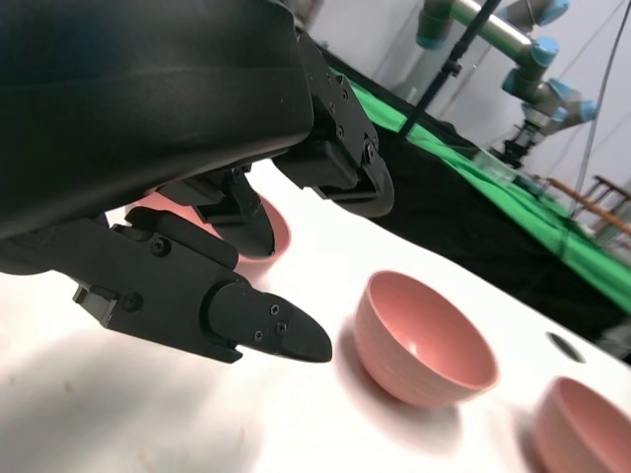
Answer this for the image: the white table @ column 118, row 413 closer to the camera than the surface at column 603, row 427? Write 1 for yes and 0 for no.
1

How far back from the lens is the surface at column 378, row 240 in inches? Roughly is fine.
22 inches

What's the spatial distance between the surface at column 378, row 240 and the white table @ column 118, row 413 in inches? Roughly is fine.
17 inches

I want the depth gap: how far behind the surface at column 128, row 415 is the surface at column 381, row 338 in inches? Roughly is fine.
3 inches

